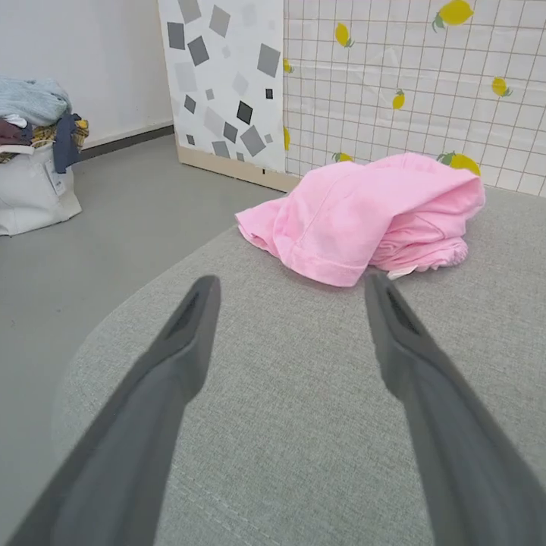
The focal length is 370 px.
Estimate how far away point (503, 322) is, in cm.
26.7
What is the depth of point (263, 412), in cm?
22.9
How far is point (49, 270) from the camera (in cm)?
100.3
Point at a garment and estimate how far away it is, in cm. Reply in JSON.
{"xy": [363, 216], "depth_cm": 28.7}
